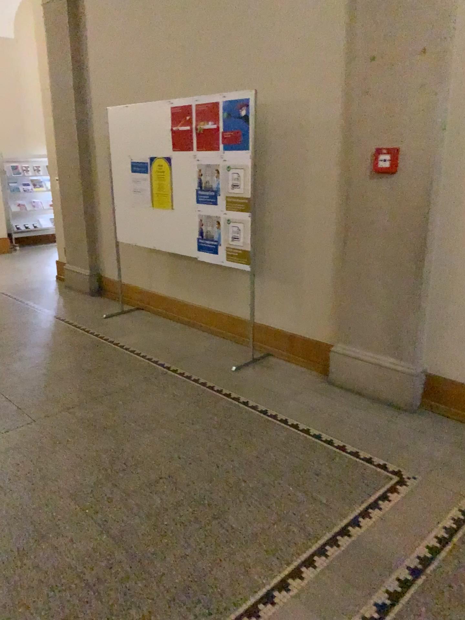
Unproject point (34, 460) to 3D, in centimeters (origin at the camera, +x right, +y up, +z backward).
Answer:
(-102, -81, -266)

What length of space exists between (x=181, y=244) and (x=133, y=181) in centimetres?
85

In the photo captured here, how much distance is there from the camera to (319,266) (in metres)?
3.61

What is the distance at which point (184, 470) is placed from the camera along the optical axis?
2.57 meters

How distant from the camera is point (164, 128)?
416 cm

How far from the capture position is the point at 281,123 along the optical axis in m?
3.63

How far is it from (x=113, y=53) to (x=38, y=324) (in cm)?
269

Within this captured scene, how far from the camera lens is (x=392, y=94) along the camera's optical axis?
288cm

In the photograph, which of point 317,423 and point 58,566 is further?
point 317,423

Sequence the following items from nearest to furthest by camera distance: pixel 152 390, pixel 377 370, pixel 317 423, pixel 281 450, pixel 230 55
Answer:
pixel 281 450, pixel 317 423, pixel 377 370, pixel 152 390, pixel 230 55

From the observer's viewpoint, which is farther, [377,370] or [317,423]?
[377,370]

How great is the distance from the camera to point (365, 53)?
2.94 metres

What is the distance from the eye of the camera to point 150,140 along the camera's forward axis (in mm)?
4320

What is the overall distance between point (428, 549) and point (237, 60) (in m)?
3.37

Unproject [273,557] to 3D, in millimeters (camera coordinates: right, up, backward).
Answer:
(165, -993, -2008)

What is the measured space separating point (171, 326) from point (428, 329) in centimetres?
237

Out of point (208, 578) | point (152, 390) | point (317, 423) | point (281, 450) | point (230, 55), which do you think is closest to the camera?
point (208, 578)

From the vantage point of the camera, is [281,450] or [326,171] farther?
[326,171]

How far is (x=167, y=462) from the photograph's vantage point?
2633 mm

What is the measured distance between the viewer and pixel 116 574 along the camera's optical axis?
194cm

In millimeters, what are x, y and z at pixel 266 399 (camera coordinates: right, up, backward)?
(225, -622, -3314)

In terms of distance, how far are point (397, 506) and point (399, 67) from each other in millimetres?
2273

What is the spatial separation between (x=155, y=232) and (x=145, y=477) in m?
2.47
